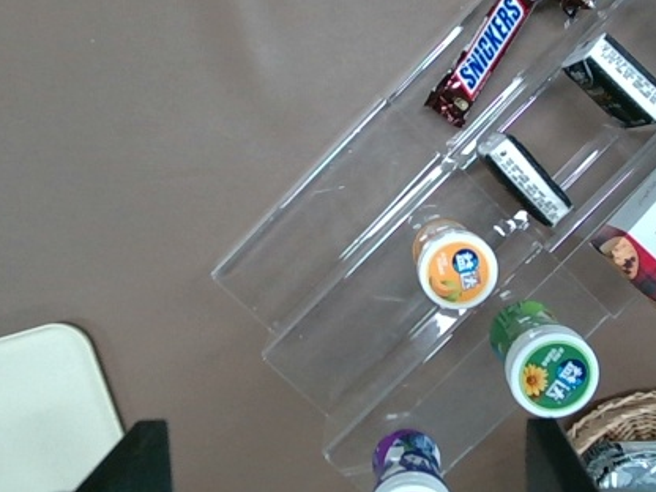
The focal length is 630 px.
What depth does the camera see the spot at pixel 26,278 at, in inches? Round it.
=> 24 inches.
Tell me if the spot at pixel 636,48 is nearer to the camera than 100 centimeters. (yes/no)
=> Yes.
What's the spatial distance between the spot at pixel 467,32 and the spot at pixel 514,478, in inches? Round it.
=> 17 inches.
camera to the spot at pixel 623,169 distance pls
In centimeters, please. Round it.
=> 50 centimeters.
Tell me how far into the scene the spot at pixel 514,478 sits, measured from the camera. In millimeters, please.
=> 617 millimeters.
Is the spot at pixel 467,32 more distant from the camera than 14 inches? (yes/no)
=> Yes.
